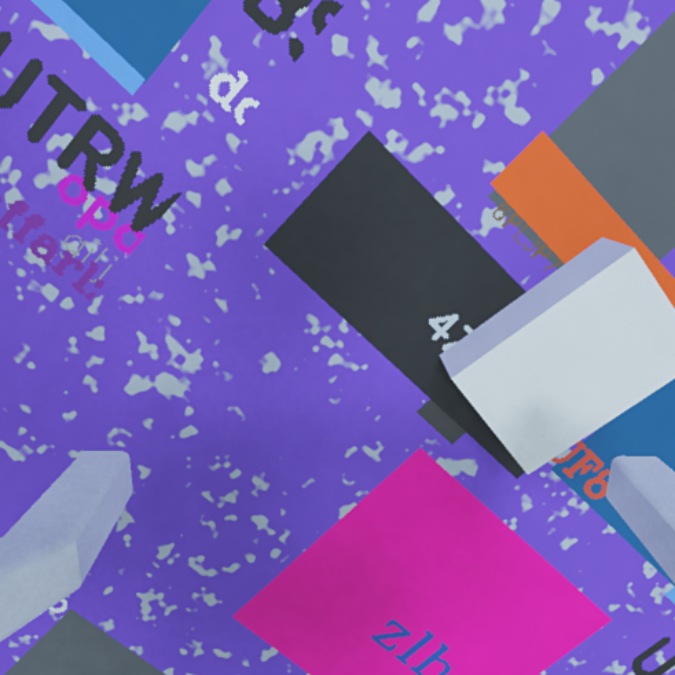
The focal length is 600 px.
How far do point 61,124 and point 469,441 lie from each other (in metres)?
0.158

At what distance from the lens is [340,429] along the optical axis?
19.8cm

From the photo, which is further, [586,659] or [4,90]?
[586,659]

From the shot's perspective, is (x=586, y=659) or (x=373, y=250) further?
(x=586, y=659)

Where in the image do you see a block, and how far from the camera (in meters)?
(572, 353), 0.169 meters

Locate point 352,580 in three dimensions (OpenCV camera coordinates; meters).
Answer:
(0.005, 0.088, 0.217)

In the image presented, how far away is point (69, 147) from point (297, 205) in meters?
0.067

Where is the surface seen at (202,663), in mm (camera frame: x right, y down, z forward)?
(-51, 124, 228)

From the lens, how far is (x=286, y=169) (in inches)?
6.81

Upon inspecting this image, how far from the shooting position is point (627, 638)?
0.225 metres

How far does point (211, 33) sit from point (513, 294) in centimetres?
11.5

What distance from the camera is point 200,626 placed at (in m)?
0.222

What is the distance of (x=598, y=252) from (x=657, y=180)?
28mm

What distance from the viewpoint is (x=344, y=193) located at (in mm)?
175

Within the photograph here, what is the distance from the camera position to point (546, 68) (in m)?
0.165

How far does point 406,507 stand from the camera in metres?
0.208

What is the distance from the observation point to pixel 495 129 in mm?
170
